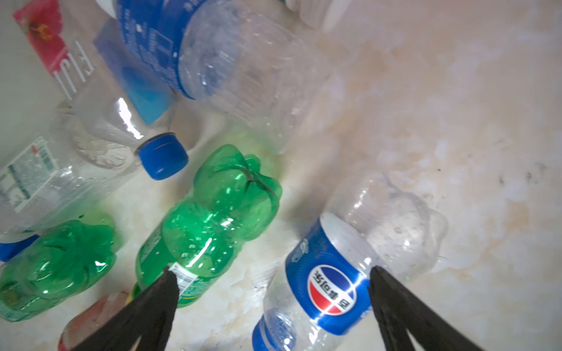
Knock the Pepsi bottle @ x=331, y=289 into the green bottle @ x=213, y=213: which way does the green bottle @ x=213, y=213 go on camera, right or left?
left
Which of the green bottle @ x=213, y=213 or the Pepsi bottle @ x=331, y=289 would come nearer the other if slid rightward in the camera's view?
the green bottle
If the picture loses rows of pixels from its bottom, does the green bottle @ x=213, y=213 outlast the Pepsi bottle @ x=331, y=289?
yes
